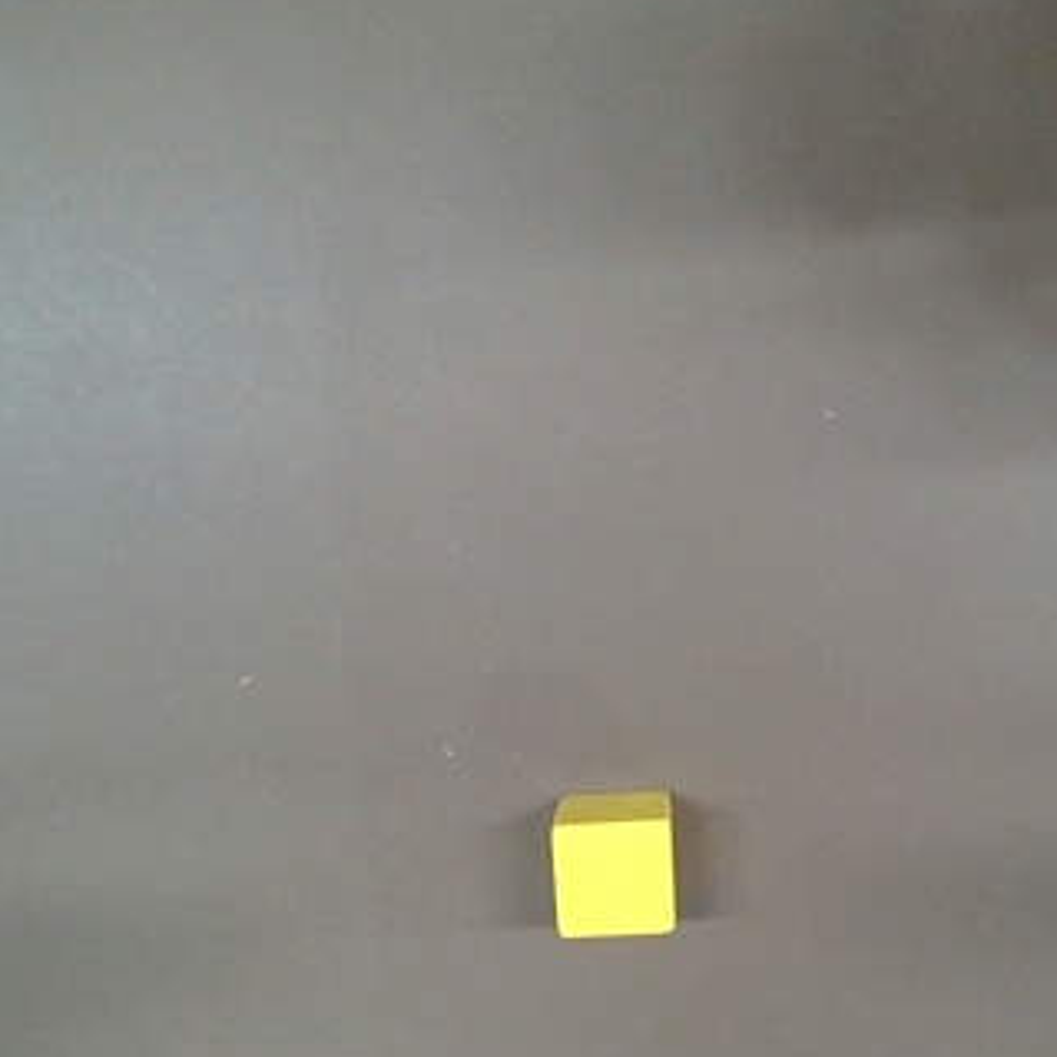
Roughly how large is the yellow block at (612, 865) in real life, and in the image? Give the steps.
Actual size ~ 5.8 cm
Edge pixels: (609, 797), (617, 936)
Size in pixels = sqrt((617 - 609)**2 + (936 - 797)**2) = 139 px
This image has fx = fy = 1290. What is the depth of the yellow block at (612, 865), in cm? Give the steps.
Depth = focal length * actual size / size in pixels = 1290 * 5.8 / 139 = 53.8 cm
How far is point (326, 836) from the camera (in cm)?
58.4
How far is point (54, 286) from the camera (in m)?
0.548
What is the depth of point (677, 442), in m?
0.551
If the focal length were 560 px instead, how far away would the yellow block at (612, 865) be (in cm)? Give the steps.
Depth = focal length * actual size / size in pixels = 560 * 5.8 / 139 = 23.4 cm
